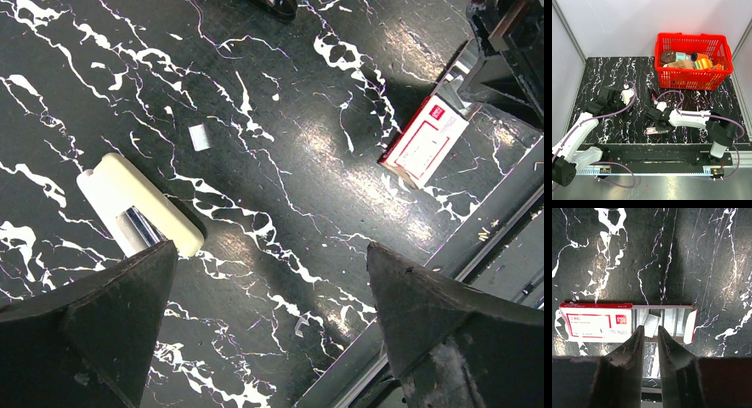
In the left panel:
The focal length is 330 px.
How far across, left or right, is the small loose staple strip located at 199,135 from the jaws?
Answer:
The arm's lateral step to align the jaws with the small loose staple strip located at 199,135 is 6.1 centimetres left.
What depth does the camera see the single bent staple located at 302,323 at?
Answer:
The photo places the single bent staple located at 302,323 at a depth of 30.0 centimetres.
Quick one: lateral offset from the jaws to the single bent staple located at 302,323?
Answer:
In the left-right direction, the single bent staple located at 302,323 is displaced from the claw by 2.9 centimetres right.
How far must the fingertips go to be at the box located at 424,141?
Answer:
The box located at 424,141 is located 19.1 centimetres from the end effector's fingertips.
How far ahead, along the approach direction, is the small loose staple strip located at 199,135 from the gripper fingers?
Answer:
The forward offset of the small loose staple strip located at 199,135 from the gripper's fingertips along the gripper's pointing direction is 14.5 centimetres.
